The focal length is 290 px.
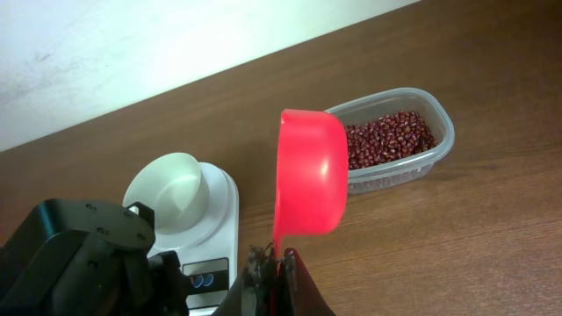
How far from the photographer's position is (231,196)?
41.4 cm

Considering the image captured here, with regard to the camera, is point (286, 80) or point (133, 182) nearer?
point (133, 182)

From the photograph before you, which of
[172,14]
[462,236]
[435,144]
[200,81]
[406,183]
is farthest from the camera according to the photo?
[200,81]

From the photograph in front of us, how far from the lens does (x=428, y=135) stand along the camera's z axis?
1.151 feet

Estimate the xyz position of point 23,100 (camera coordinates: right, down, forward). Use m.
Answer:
(-0.624, -0.139, 0.690)

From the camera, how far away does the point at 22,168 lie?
709 millimetres

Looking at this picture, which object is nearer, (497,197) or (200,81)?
(497,197)

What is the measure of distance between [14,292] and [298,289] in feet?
0.543

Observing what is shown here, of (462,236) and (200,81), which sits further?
(200,81)

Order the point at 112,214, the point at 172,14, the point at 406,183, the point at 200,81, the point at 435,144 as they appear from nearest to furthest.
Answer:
1. the point at 112,214
2. the point at 435,144
3. the point at 406,183
4. the point at 172,14
5. the point at 200,81

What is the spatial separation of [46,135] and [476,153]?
98.0cm

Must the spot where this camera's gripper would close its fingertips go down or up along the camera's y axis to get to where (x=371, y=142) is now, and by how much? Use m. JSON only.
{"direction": "up", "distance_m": 0.054}

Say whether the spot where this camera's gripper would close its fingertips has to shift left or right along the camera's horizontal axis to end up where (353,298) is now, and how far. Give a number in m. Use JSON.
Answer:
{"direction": "right", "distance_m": 0.083}

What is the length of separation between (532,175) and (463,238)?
11.6 centimetres

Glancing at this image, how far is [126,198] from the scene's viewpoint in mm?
394

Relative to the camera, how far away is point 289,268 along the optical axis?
0.076 metres

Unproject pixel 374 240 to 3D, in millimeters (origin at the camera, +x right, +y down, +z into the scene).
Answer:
(115, 99, 341)

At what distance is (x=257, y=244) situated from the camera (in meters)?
0.385

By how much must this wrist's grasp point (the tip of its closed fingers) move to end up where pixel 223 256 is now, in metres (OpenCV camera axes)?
(-0.071, 0.093, 0.272)

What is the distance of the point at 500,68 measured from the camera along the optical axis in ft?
1.419

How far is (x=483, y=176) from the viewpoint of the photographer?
0.345 metres

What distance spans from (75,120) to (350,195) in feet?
2.453

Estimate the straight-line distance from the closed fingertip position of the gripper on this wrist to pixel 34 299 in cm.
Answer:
15.0

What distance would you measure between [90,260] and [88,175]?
1.735 feet

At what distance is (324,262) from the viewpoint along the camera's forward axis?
1.128 feet

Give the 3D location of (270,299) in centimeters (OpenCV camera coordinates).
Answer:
(-0.2, 3.9, 7.7)

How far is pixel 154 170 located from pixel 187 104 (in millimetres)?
264
